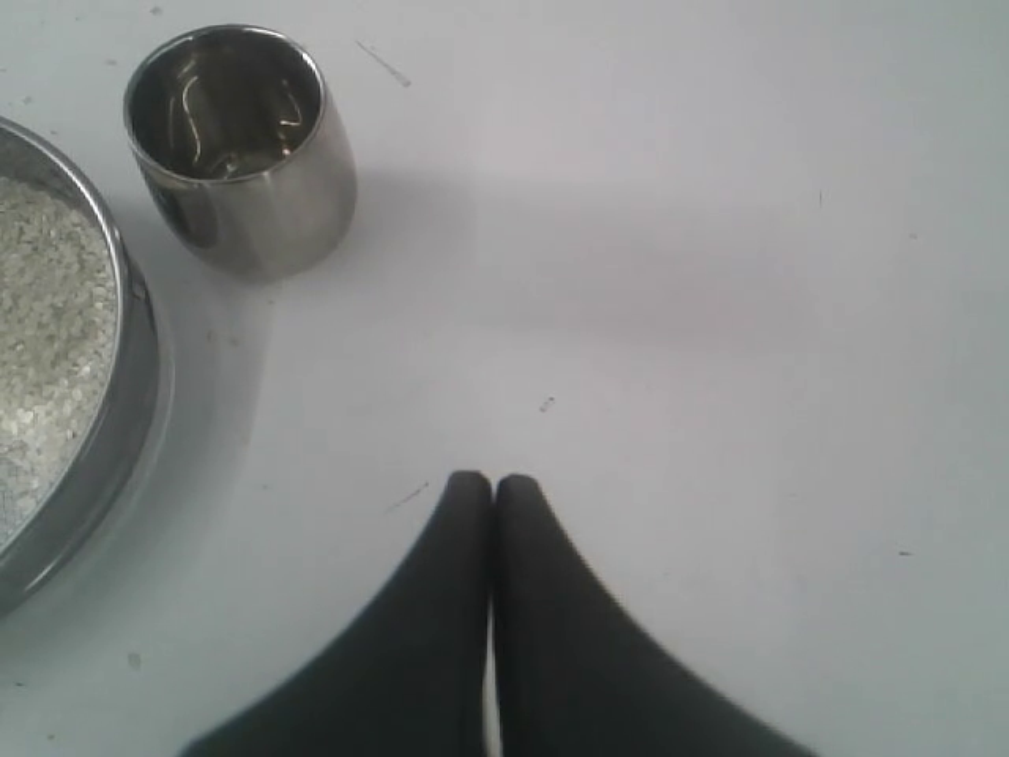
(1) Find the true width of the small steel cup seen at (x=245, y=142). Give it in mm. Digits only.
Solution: 75
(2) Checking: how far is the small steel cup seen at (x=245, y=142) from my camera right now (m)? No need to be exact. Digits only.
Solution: 0.35
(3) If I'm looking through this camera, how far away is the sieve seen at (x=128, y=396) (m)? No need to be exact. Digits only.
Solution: 0.29
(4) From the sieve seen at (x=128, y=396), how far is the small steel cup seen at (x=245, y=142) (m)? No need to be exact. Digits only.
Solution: 0.13
